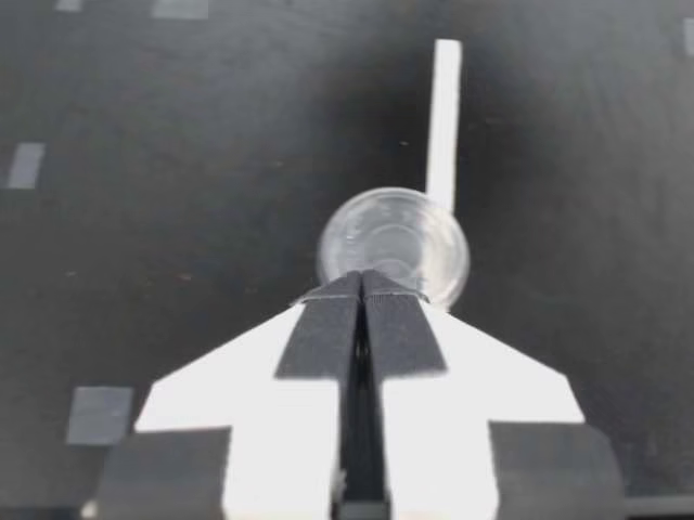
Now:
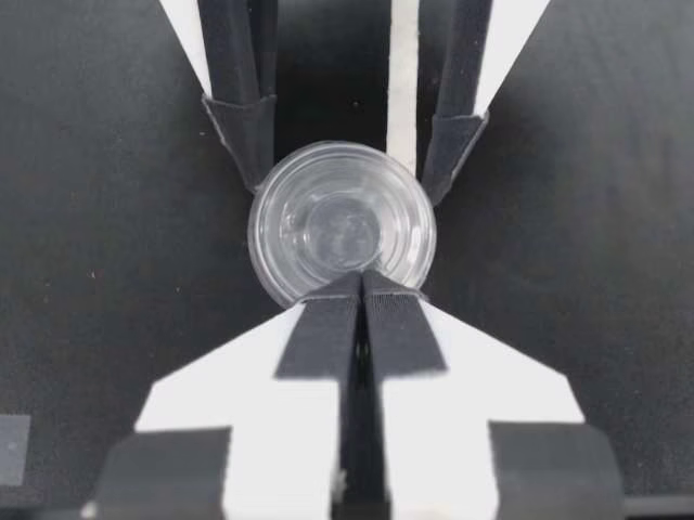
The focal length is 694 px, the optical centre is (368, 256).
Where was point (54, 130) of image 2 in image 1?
[154, 157]
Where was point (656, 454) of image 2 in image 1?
[648, 440]
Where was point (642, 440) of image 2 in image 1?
[637, 428]
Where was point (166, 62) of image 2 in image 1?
[247, 104]
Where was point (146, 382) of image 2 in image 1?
hidden
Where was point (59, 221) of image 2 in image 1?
[157, 232]
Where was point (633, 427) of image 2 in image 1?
[630, 417]
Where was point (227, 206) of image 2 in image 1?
[296, 224]
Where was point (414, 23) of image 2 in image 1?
[454, 78]
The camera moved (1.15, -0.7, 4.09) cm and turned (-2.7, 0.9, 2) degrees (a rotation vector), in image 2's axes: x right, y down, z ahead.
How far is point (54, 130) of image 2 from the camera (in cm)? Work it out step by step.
Match in image 1: (154, 157)
Lens distortion: small
Corrected for the turn = (154, 157) rotated by (2.7, -0.9, -2) degrees = (136, 131)
Disparity in x = 136 − 54 = 82 px
Pixels from centre = 136 − 368 = -232 px
Depth = (focal length × move right − pixels from centre × move ahead) ÷ disparity = (694 × 1.15 − (-232) × 4.09) ÷ 82 = (798.1 − (-948.88)) ÷ 82 = 1746.98 ÷ 82 = 21.3 cm
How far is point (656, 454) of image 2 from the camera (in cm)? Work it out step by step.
Match in image 1: (648, 440)
Lens distortion: small
Corrected for the turn = (648, 440) rotated by (2.7, -0.9, -2) degrees = (638, 395)
Disparity in y = 395 − 454 = -59 px
Pixels from centre = 395 − 256 = 139 px
Depth = (focal length × move down − pixels from centre × move ahead) ÷ disparity = (694 × (-0.7) − 139 × 4.09) ÷ (-59) = (-485.8 − 568.51) ÷ (-59) = -1054.31 ÷ (-59) = 17.9 cm
